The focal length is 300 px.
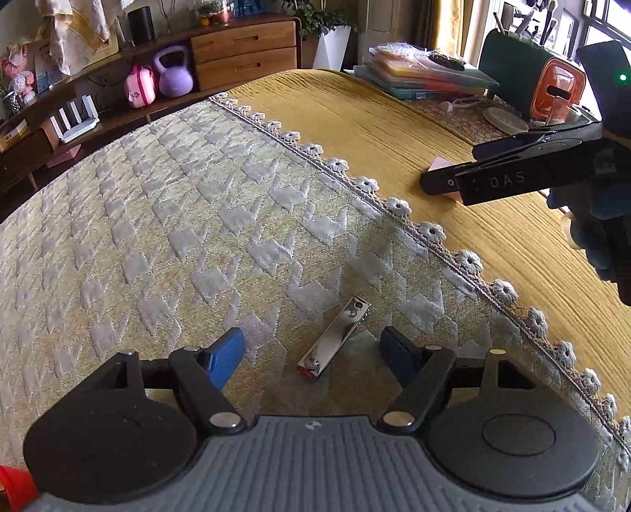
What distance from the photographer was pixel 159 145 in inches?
11.45

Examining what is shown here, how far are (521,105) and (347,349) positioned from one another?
0.479 m

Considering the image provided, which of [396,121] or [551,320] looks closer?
[551,320]

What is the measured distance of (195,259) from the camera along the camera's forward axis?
7.66 inches

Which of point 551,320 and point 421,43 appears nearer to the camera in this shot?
point 551,320

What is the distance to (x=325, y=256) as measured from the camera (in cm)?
19.5

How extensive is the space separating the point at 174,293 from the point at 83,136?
152.1 cm

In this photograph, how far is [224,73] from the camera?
1.133 meters

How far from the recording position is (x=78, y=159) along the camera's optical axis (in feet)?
3.892

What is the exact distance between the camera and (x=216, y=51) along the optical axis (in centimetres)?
103.3

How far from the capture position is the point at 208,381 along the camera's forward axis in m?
0.074

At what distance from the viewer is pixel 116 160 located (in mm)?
279

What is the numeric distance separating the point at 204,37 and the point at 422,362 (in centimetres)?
143.9

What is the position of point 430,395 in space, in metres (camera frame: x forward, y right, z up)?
(0.069, 0.032, -0.036)

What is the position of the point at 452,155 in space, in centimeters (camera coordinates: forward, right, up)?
(27.3, 14.9, 11.4)

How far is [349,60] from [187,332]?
1740 mm

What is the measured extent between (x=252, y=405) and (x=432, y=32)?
1.593 m

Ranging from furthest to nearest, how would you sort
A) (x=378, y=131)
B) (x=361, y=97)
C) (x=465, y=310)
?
(x=361, y=97), (x=378, y=131), (x=465, y=310)

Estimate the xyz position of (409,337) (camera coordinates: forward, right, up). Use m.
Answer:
(0.160, 0.056, -0.043)

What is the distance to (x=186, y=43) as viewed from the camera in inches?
38.32

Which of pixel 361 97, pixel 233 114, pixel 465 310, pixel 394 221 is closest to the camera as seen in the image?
pixel 465 310

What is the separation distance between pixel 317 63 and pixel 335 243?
57.38 inches

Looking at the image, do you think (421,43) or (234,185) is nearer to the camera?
(234,185)
